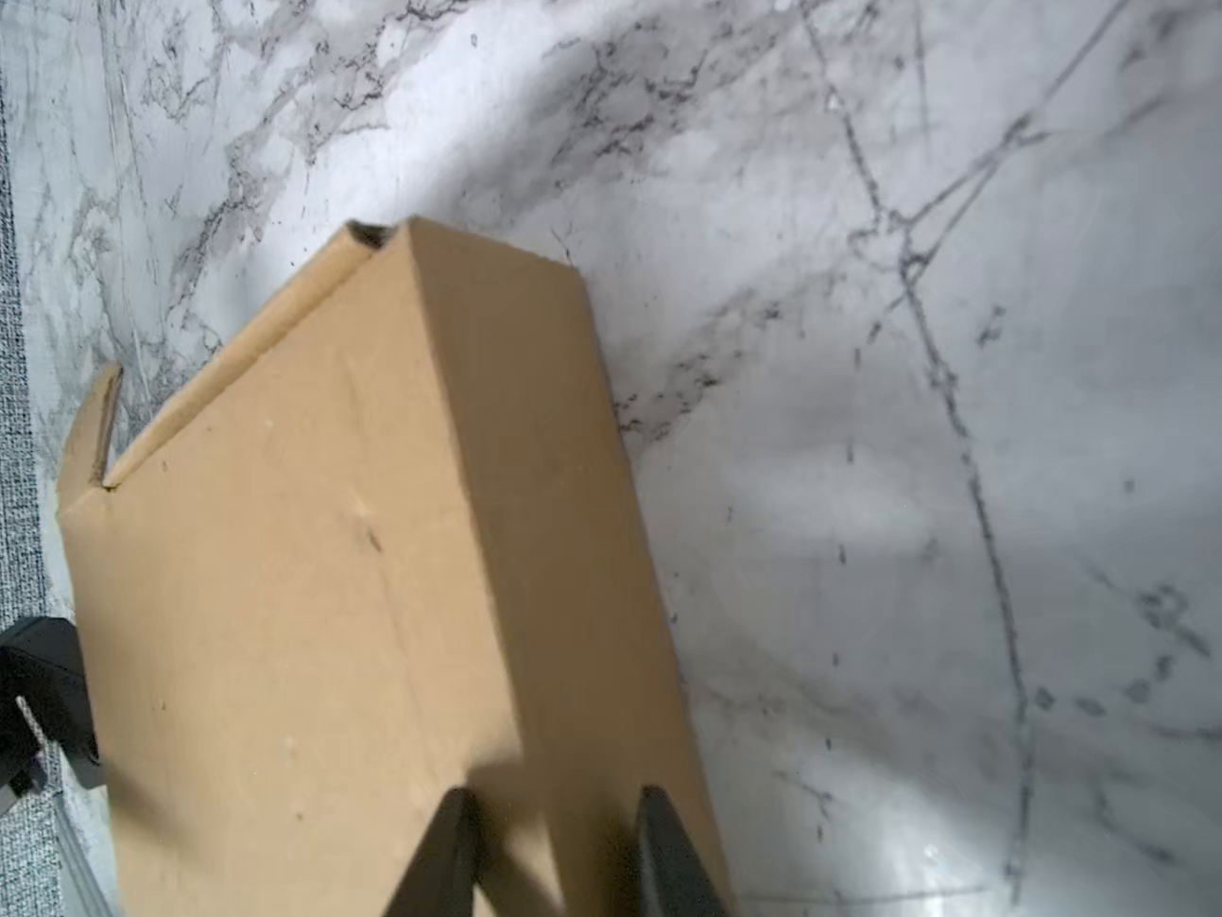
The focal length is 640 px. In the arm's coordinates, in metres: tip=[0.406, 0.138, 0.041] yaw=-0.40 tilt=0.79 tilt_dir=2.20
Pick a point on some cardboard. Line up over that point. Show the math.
Cardboard: pixel (372, 616)
Going straight down, the gripper lands at: (571, 834)
Gap right in the image: about -0.033 m
Gap up in the image: about 0.027 m
Image right, in the arm's axes = (cos(yaw), sin(yaw)) = (cos(-0.40), sin(-0.40)) = (0.921, -0.389)
Image up, in the arm's axes = (-sin(yaw), cos(yaw)) = (0.389, 0.921)
Move = gap right * image right + gap up * image up = -0.033 * (0.921, -0.389) + 0.027 * (0.389, 0.921) = (-0.020, 0.038) m
Target = tip + move = (0.406, 0.138) + (-0.020, 0.038) = (0.386, 0.176) m
Distance to move = sqrt((-0.020)^2 + 0.038^2) = 0.043 m
Lined up to begin with (within 0.02 m)? 0.043 >= 0.02, so no
